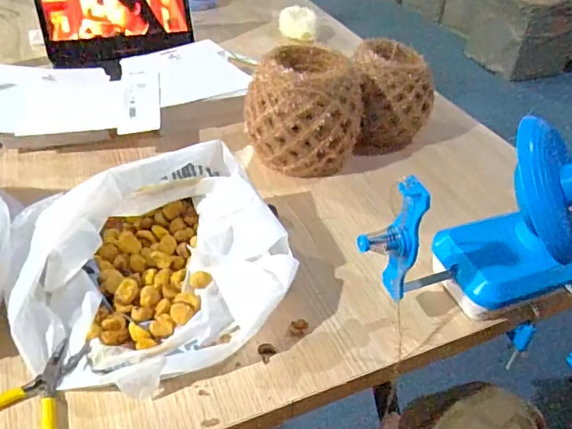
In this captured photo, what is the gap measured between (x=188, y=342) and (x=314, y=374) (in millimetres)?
113

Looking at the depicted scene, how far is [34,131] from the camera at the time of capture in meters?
0.672

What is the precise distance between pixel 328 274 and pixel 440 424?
0.219 metres

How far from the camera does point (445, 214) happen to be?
2.037 feet

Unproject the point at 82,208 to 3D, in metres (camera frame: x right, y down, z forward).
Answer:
(-0.186, -0.006, 0.468)

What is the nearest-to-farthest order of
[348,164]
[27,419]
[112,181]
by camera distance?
[27,419]
[112,181]
[348,164]

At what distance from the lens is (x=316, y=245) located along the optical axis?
569 millimetres

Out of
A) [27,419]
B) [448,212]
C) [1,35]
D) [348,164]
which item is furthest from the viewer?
[1,35]

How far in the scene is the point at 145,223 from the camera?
0.558 m

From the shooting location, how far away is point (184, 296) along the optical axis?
1.560 ft

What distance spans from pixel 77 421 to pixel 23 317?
9.9 centimetres

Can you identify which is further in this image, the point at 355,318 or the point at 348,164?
the point at 348,164

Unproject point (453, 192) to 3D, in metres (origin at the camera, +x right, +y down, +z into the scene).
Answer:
(0.226, -0.030, 0.656)

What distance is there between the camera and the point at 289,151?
2.094 ft

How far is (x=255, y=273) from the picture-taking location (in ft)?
1.494

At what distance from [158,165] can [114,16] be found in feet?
1.885

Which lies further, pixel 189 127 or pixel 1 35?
pixel 1 35

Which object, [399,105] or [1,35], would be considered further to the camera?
[1,35]

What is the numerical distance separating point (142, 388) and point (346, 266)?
241 millimetres

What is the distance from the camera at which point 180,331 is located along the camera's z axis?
0.434 m

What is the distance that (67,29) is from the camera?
92.3cm

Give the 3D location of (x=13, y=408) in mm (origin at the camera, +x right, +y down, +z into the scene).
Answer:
(-214, 153, 405)

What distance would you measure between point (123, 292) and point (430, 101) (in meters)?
0.485
